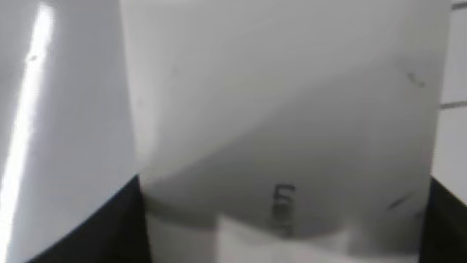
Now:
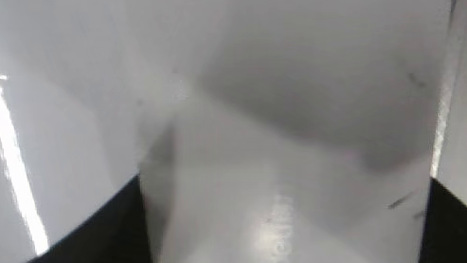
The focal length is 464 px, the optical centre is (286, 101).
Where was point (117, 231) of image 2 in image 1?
on the gripper
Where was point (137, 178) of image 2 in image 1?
on the gripper
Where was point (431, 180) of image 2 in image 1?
on the gripper
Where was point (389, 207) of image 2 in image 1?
moved
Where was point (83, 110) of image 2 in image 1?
hidden
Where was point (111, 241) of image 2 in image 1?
on the gripper
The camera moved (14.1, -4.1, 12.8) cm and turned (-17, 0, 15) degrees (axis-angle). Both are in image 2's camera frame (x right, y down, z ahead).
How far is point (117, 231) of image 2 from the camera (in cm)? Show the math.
Match in image 1: it moves with the camera, so can't triangulate
Depth by eye: about 8.7 cm
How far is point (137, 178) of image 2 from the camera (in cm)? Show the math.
Match in image 1: it moves with the camera, so can't triangulate
Depth by eye: about 10.7 cm
